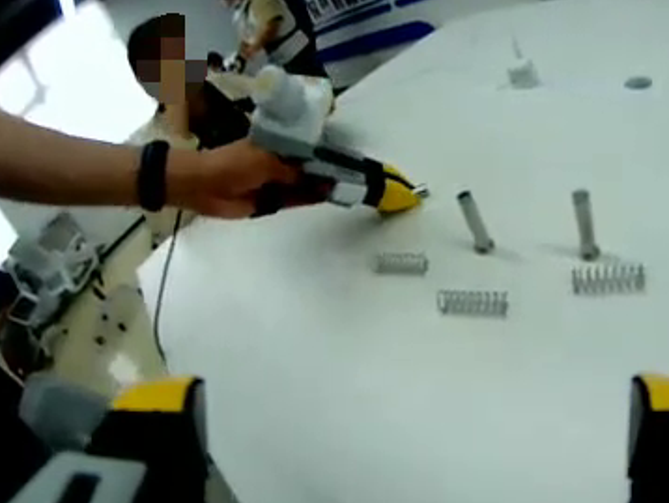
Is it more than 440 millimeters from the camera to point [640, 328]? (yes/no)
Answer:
no
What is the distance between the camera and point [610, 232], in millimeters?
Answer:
241 millimeters from the camera.
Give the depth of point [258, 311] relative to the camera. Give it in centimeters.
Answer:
Point [258, 311] sits about 41.3 centimeters away.
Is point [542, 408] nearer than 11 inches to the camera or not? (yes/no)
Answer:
yes
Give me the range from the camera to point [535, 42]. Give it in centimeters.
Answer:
Maybe 59.1 centimeters.
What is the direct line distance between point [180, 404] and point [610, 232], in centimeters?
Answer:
It's about 29.2 centimeters.
